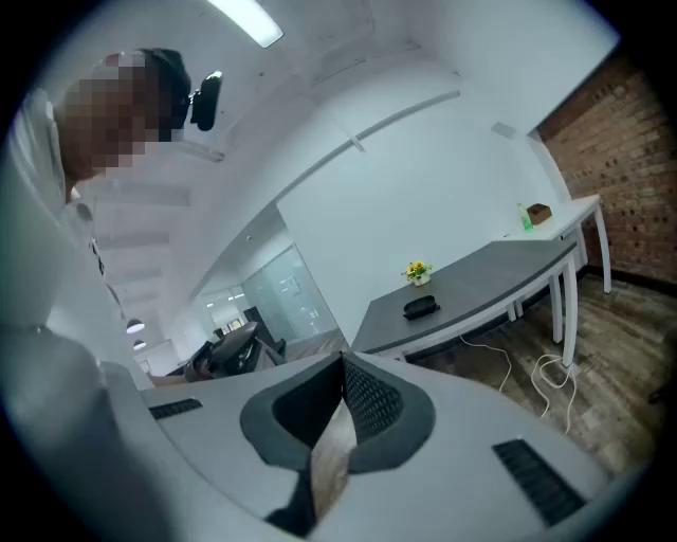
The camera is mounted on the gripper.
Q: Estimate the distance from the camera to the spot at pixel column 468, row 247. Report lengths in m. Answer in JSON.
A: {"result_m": 1.10}
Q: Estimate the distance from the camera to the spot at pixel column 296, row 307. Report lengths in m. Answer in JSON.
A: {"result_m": 3.63}
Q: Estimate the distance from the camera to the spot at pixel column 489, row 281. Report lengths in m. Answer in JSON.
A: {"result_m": 0.58}
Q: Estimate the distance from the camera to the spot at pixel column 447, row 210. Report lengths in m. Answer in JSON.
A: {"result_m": 1.11}
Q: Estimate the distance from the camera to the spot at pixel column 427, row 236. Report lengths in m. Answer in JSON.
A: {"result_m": 1.19}
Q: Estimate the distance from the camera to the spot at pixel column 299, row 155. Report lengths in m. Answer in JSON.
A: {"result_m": 1.34}
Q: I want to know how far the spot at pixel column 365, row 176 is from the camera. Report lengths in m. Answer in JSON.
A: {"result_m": 1.26}
